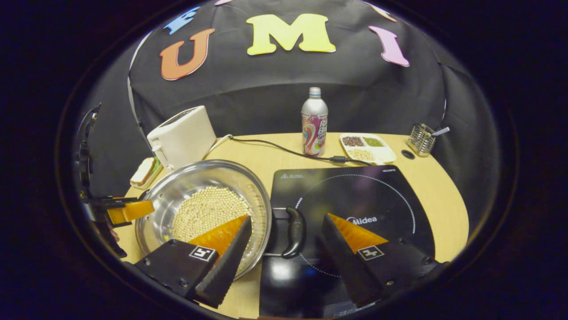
depth of the spot at (318,223)	18 centimetres
the black induction cooktop depth	22 centimetres
the spot at (337,140) depth (from camera)	44 centimetres
bottle (x, y)	(314,122)
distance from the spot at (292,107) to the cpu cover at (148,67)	cpu cover not visible
